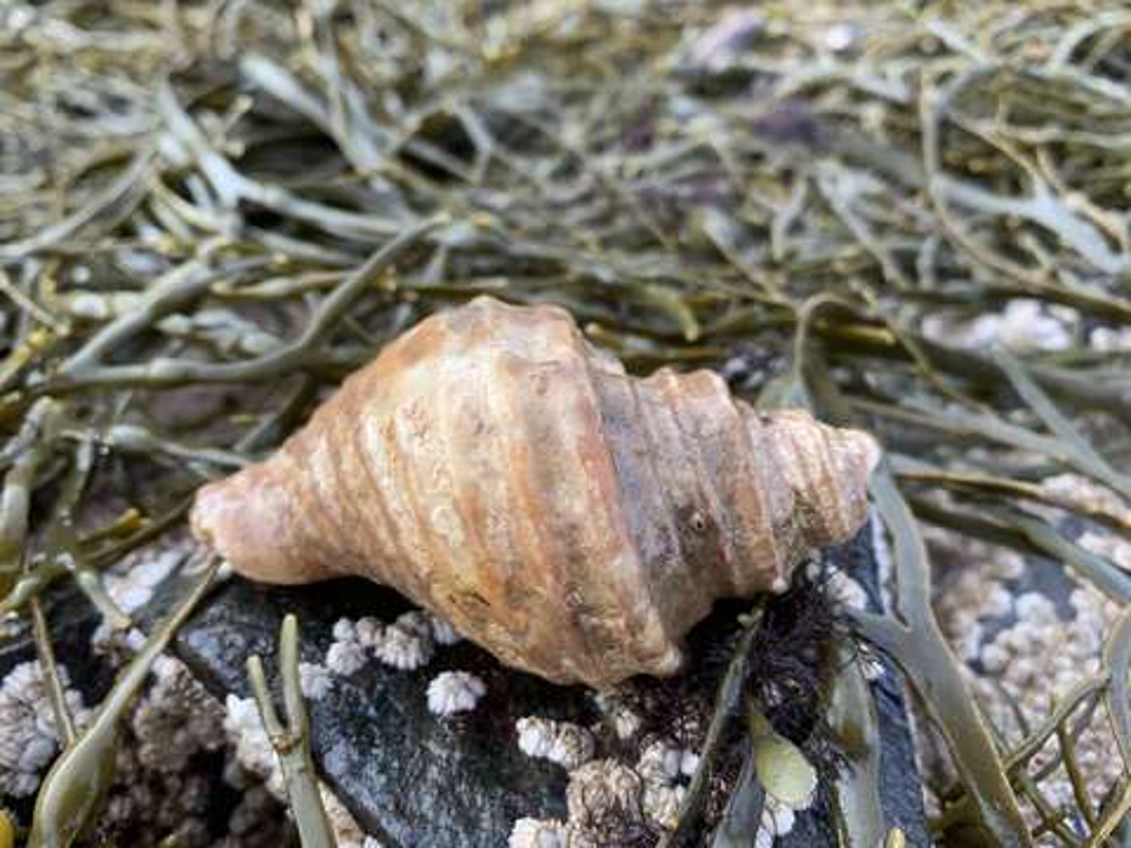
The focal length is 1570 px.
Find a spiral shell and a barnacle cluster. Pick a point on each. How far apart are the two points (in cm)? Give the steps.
Spiral shell: at (545, 491), depth ≈ 18.8 cm
Barnacle cluster: at (387, 641), depth ≈ 21.4 cm
Offset across the image ≈ 3.1 cm
Depth offset = 21.4 − 18.8 = 2.6 cm
Total distance = √(offset across the image² + depth offset²) = √(3.1² + 2.6²) = 4.0 cm
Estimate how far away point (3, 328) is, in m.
0.275
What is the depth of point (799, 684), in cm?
20.4
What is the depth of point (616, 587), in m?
0.187
